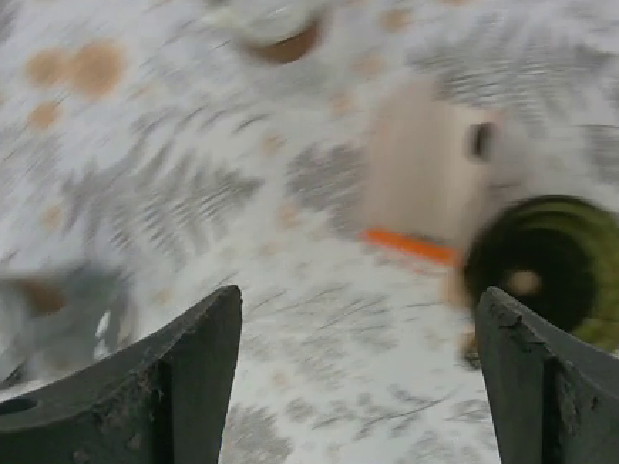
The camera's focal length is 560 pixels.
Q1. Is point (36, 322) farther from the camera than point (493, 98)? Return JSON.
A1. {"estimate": false}

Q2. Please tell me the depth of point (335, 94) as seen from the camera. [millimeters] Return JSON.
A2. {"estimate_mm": 429}

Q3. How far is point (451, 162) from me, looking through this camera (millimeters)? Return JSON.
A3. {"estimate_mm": 412}

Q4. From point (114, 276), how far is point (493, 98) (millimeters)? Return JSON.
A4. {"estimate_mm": 319}

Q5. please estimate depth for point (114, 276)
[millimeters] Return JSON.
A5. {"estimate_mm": 441}

